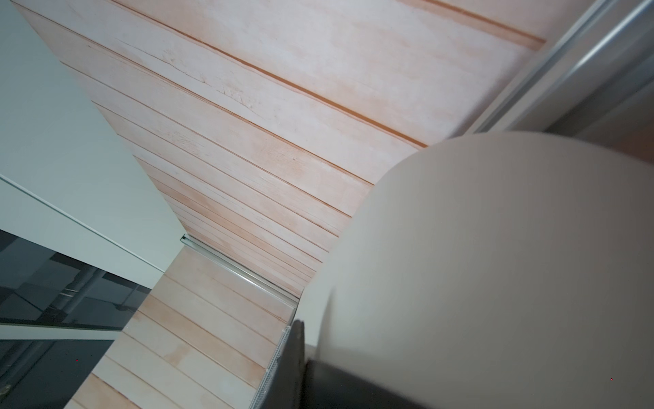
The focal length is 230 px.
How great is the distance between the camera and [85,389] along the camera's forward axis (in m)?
0.672

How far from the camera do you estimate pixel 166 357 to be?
2.368 ft

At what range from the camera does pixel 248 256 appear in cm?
71.4

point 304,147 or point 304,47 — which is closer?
point 304,47

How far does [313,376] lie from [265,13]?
0.192 metres

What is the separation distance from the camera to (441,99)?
0.469ft

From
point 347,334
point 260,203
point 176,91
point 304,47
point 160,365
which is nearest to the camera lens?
point 347,334

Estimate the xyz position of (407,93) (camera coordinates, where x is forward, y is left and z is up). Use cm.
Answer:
(14.9, -6.3, 6.6)

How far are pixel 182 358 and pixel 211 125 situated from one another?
2.498ft

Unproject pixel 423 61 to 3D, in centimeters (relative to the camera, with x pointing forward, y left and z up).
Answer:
(13.1, -6.5, 7.5)

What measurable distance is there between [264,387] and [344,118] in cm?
72.8

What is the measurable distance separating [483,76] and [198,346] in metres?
0.921

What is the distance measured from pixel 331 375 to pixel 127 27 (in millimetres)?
328

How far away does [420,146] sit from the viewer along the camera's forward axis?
174mm

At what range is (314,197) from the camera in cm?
30.0

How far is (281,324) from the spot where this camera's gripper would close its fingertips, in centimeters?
78.7

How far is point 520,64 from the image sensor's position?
116 mm

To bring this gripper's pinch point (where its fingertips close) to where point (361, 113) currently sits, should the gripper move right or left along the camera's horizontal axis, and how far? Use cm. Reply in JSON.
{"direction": "right", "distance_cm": 4.0}

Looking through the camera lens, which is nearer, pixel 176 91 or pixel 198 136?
pixel 176 91

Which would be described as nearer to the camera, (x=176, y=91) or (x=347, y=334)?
(x=347, y=334)

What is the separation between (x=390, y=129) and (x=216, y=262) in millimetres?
821

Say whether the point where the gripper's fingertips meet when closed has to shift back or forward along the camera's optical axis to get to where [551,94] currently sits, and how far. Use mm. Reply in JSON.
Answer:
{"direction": "back", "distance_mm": 19}

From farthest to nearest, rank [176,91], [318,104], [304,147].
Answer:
1. [176,91]
2. [304,147]
3. [318,104]

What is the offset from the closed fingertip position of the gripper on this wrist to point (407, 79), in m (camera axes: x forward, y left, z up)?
(0.048, -0.062, 0.121)

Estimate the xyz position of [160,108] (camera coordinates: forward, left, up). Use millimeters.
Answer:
(320, 210, 120)

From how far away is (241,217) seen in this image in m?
0.498

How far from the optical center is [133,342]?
0.730 m
